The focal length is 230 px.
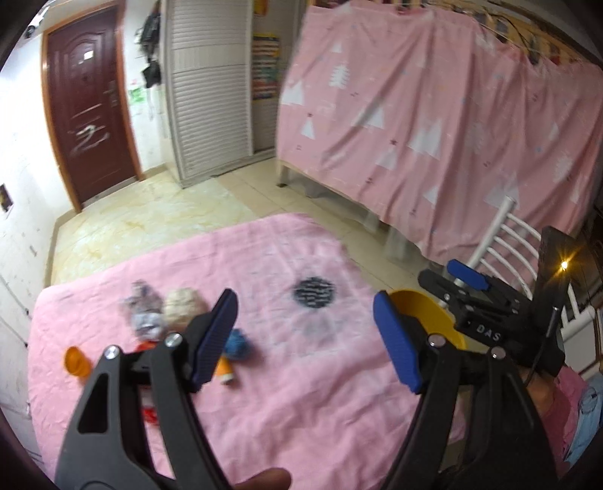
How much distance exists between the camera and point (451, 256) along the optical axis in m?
1.052

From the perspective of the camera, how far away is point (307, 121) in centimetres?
141.3

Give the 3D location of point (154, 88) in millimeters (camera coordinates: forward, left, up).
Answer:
(1336, 1264, 1257)

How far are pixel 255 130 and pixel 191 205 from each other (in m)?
0.994

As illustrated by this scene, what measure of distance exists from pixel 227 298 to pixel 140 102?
2.463 meters

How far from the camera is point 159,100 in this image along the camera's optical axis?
1385mm

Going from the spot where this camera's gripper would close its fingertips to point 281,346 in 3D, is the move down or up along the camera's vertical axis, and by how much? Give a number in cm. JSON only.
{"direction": "down", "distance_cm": 8.3}

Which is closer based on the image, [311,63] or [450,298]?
[450,298]

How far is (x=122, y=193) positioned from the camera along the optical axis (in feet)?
5.816

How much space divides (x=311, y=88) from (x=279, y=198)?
0.866 metres

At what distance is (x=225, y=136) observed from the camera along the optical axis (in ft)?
6.118

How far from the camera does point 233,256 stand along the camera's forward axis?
0.326m

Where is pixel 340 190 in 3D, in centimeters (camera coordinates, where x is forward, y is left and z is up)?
(144.5, -22.5, 30.5)

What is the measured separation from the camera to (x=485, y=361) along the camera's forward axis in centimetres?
6.0

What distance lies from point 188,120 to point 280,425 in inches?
78.38

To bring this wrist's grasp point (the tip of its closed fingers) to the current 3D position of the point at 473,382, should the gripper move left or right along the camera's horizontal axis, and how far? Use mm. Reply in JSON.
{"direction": "right", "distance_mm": 62}

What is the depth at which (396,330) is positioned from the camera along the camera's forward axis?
0.284 feet

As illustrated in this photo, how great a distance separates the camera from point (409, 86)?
0.935 metres

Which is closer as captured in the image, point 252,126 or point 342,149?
point 342,149

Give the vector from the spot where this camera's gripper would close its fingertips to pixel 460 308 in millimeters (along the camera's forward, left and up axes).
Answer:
(8, -115, -17)

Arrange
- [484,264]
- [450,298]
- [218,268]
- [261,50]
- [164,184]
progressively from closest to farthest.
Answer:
[450,298] < [218,268] < [484,264] < [261,50] < [164,184]

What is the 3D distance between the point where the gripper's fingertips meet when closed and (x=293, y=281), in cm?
17.4

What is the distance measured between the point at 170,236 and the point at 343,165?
48.69 inches

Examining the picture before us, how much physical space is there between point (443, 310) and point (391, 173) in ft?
3.126

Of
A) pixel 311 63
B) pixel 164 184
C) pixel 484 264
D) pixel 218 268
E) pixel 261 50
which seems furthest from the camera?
pixel 164 184

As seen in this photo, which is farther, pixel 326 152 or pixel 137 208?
pixel 137 208

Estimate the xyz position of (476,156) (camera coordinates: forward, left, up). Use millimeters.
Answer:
(869, -846, 402)
